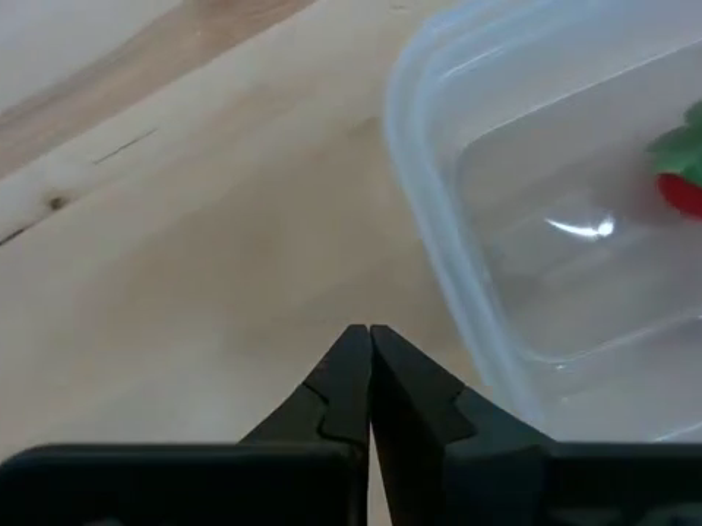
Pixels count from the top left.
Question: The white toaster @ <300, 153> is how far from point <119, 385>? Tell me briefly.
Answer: I don't see any white toaster in this image.

